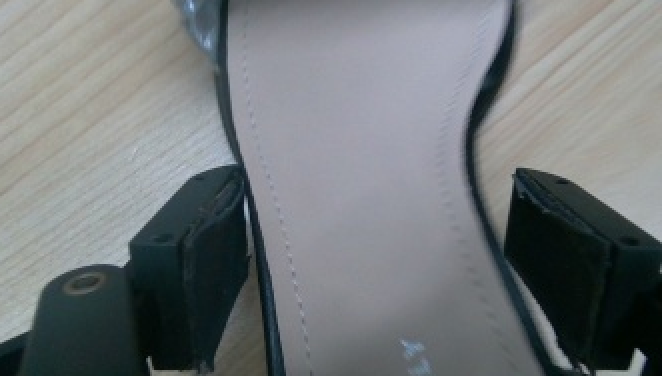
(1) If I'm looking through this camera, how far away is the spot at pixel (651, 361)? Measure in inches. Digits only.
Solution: 2.5
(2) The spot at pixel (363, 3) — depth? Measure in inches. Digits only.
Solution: 5.0
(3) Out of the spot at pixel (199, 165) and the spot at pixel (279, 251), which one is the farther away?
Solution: spot at pixel (199, 165)
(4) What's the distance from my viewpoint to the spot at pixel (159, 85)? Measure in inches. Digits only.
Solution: 5.0
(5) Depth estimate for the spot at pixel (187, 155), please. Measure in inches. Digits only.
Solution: 4.8
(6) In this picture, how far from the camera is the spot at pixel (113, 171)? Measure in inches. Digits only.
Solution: 4.7
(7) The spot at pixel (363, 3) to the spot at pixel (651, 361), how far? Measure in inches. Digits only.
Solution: 4.4
